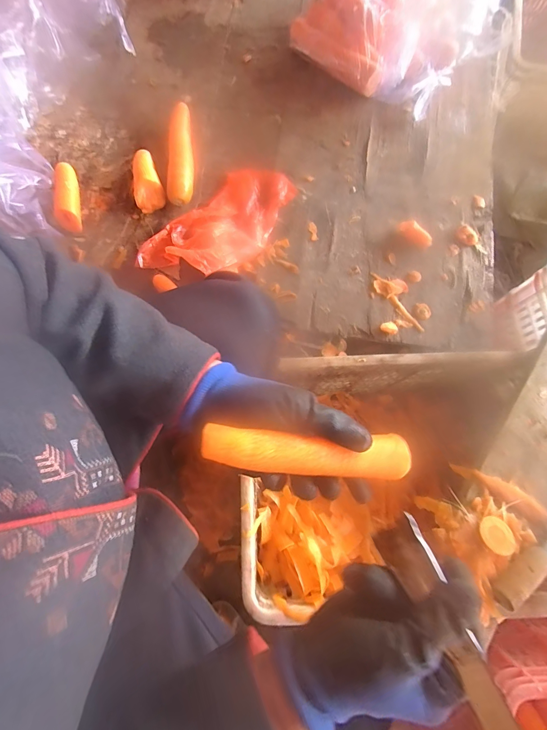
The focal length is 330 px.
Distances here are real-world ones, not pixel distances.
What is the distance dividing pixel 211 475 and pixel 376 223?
58.9 cm

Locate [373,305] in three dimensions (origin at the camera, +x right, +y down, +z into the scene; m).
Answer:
(0.159, -0.095, 0.526)

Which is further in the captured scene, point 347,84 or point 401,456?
point 347,84

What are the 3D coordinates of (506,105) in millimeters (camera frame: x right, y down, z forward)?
(534, -592, 758)

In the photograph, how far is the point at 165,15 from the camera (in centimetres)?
66.4

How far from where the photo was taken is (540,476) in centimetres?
45.3

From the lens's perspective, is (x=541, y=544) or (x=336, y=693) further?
(x=541, y=544)

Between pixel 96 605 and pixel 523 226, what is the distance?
3.544ft

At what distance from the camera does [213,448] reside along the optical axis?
25.0 centimetres

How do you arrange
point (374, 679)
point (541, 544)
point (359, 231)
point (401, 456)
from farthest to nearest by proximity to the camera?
1. point (359, 231)
2. point (541, 544)
3. point (401, 456)
4. point (374, 679)

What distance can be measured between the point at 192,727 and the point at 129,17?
1.056 m

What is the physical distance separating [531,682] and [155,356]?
0.590m

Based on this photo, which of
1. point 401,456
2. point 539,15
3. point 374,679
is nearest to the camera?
point 374,679

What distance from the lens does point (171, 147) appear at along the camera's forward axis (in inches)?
21.88

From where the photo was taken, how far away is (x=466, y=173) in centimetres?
58.6

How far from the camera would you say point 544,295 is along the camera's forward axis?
0.576m

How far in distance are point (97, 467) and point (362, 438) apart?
0.202 m

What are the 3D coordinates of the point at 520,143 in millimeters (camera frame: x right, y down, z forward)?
(583, -523, 784)

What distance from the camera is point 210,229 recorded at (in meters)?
0.510

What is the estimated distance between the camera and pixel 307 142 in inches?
23.53

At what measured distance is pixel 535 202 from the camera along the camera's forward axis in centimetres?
81.2

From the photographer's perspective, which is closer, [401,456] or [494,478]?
[401,456]

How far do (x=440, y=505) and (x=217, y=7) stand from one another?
3.246ft
